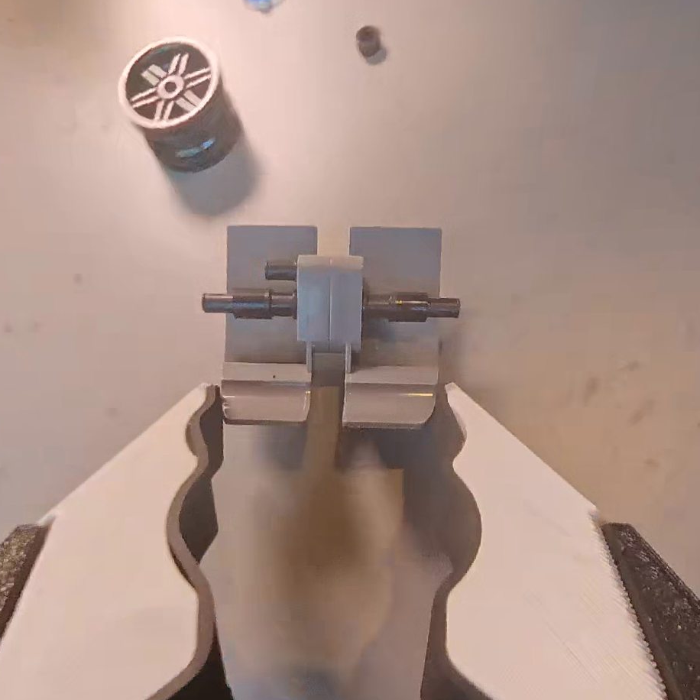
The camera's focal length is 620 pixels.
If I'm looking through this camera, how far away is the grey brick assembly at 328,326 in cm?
15.3 centimetres
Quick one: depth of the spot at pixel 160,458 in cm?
10.5 centimetres
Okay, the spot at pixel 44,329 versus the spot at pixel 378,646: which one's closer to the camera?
The spot at pixel 378,646
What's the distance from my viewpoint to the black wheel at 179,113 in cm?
19.0 centimetres
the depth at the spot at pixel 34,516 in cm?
16.8 centimetres
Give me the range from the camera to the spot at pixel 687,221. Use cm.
17.4 centimetres
